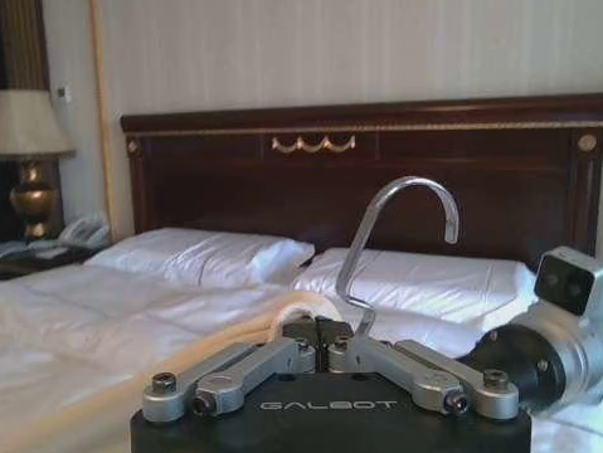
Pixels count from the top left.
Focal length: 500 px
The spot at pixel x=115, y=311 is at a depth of 1.30 meters.
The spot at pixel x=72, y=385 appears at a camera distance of 0.99 meters.
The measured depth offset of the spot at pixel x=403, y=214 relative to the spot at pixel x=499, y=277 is 0.36 meters.
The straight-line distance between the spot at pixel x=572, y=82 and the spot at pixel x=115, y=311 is 1.51 meters.
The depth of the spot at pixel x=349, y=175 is 1.86 meters.
